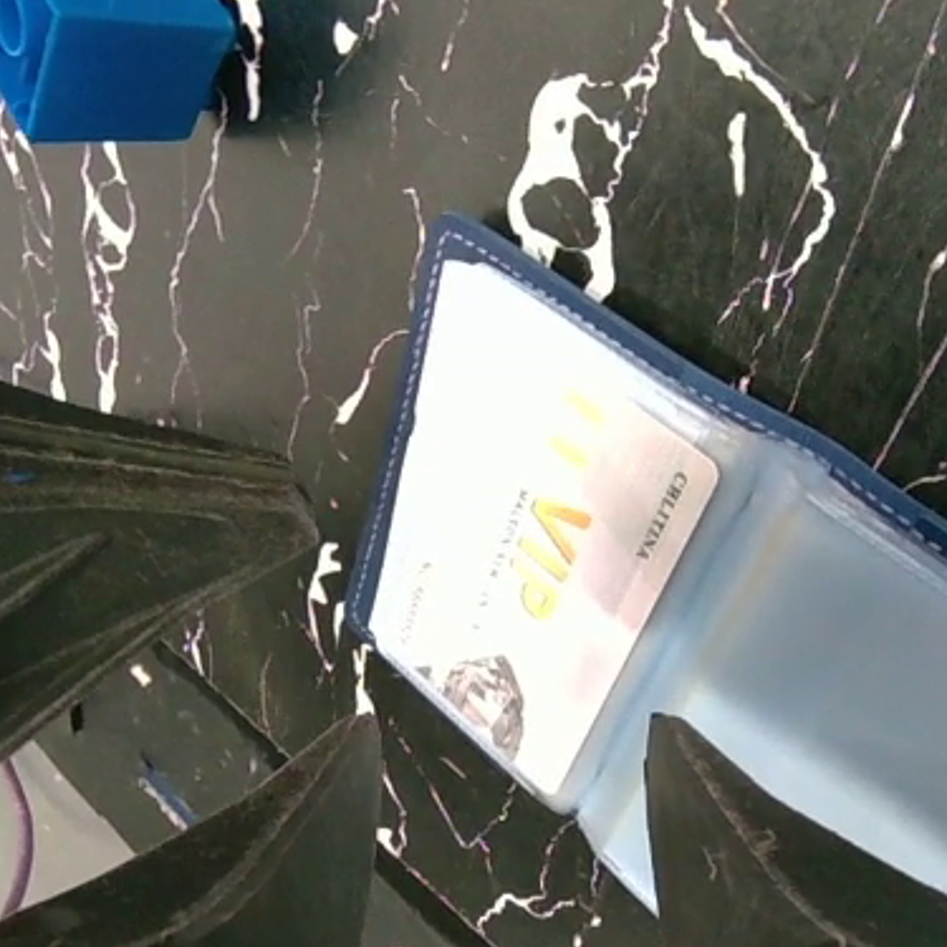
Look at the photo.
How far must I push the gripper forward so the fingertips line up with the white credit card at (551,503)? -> 4.9 cm forward.
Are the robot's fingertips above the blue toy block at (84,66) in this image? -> No.
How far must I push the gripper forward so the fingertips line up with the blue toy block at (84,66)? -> 12.2 cm forward.
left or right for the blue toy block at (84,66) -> Pretty sure it's left.
